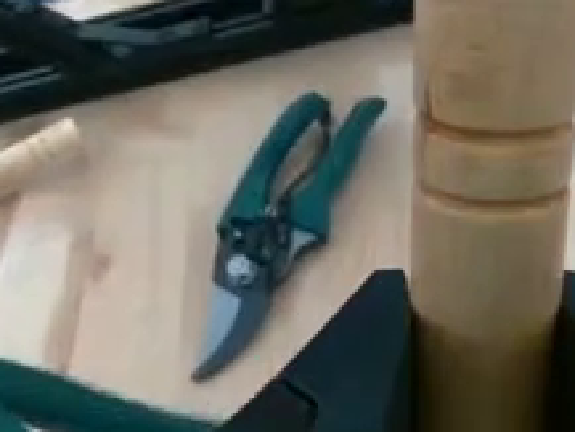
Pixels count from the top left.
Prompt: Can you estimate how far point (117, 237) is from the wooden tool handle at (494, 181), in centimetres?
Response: 35.2 cm

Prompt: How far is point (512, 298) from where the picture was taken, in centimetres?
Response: 8.8 cm

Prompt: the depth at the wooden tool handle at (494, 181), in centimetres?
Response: 8.3 cm

